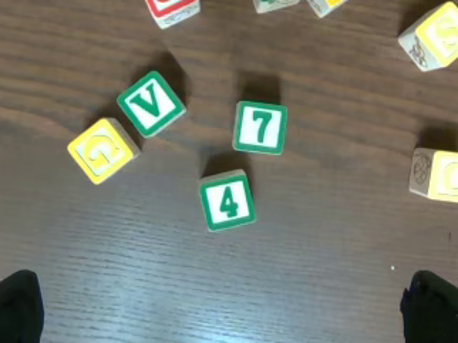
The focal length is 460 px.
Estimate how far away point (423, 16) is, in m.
0.290
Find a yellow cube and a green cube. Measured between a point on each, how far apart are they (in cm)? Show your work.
Yellow cube: pixel (104, 148), depth ≈ 28.0 cm
Green cube: pixel (151, 104), depth ≈ 27.9 cm
Gap in the image plane ≈ 3.9 cm
Depth gap = 28.0 − 27.9 = 0.1 cm
Total distance = √(gap in the image plane² + depth gap²) = √(3.9² + 0.1²) = 3.9 cm
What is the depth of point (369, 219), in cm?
31.3
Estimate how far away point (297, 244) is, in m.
0.313
